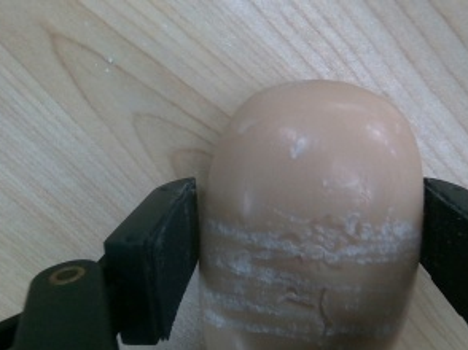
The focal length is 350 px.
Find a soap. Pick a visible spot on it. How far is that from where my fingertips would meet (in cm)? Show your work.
Where the fingertips would meet: at (314, 217), depth ≈ 11.2 cm
Soap: at (312, 209), depth ≈ 6.9 cm
Ahead = object depth − fingertip depth = 6.9 − 11.2 = -4.3 cm
Right of the fingertips ≈ -0.4 cm
Down from the fingertips ≈ -0.5 cm
Distance = √(ahead² + right² + down²) = √((-4.3)² + (-0.4)² + (-0.5)²) = 4.3 cm
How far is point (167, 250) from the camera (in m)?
0.070
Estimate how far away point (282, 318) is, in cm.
7.3
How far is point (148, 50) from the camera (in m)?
0.098
